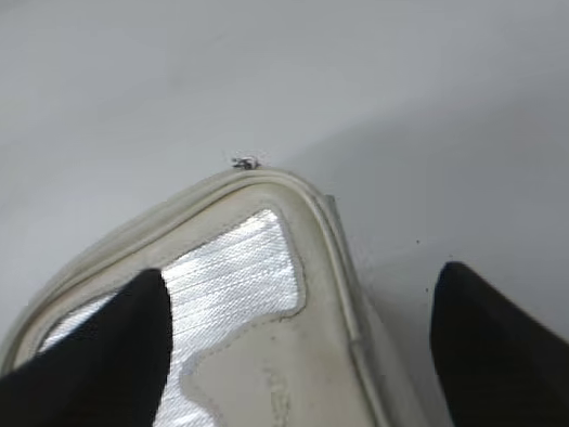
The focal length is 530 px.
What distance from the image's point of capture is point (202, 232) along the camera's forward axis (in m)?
0.203

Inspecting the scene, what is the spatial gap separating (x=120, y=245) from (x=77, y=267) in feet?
0.065

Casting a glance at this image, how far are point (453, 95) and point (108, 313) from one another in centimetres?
31.8

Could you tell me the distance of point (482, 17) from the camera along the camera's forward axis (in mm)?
374

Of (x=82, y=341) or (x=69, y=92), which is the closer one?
(x=82, y=341)

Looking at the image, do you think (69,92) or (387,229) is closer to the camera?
(387,229)

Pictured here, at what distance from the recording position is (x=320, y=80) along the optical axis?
1.315 feet

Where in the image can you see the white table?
[447,89]

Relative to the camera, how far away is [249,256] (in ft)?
0.630

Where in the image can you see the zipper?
(246, 160)

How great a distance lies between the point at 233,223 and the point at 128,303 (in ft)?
0.323

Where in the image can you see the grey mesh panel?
(224,273)

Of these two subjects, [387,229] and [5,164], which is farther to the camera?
[5,164]

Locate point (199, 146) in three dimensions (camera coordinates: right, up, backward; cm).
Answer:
(-6.5, 5.1, -41.0)

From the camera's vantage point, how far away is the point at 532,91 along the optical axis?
34.2 cm

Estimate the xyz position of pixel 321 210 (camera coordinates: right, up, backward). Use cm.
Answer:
(1.3, 0.1, -18.9)

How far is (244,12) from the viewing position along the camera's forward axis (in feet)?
1.466

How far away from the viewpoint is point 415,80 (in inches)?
14.76

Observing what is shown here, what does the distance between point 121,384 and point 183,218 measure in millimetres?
121

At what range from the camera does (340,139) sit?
1.237 ft
